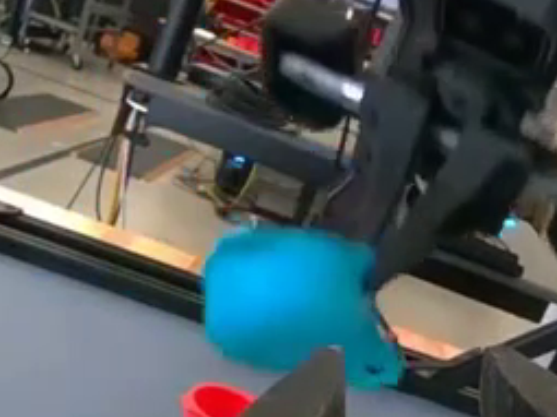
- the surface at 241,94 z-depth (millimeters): 1061
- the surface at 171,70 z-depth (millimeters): 1121
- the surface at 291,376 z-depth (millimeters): 90
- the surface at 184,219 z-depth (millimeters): 3446
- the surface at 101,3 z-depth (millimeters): 5158
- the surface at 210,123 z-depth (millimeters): 1036
